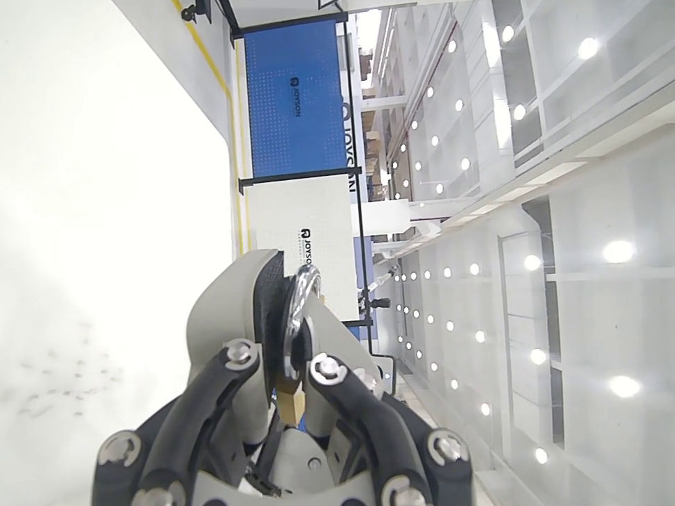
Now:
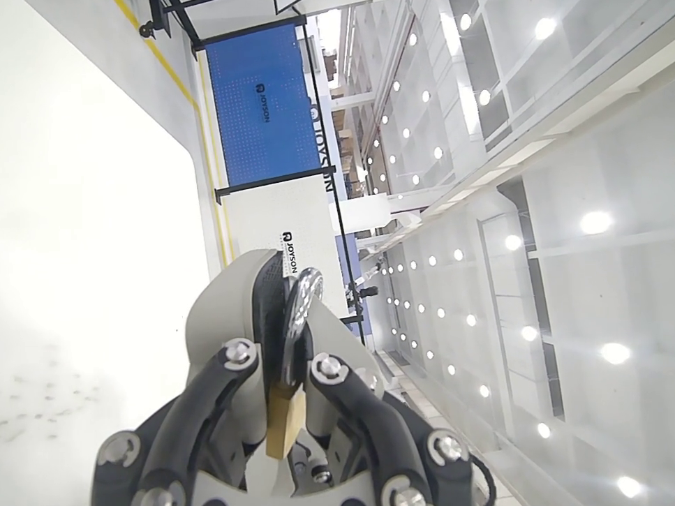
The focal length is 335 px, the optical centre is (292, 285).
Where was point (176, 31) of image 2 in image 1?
[217, 17]
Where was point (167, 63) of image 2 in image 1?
[205, 49]
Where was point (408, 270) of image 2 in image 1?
[421, 279]
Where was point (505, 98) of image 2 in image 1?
[540, 115]
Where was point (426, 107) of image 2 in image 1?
[458, 117]
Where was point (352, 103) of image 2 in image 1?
[383, 105]
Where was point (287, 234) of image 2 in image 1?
[306, 231]
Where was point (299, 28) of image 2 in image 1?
[339, 24]
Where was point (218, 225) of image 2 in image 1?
[239, 215]
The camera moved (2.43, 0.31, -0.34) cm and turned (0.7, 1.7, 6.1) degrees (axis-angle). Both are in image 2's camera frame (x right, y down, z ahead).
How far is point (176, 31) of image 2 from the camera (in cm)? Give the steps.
Same point in image 1: (217, 17)
Lens distortion: too large to triangulate
Estimated depth: about 276.8 cm
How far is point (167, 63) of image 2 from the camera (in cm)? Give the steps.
Same point in image 1: (205, 49)
Lens distortion: too large to triangulate
Estimated depth: about 246.5 cm
